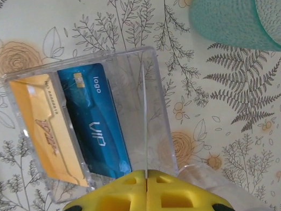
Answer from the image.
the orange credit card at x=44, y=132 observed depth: 17.0 cm
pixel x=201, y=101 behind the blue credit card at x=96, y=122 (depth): 6.8 cm
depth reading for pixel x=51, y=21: 17.5 cm
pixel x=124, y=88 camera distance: 20.4 cm
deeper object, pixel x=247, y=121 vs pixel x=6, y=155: pixel x=247, y=121
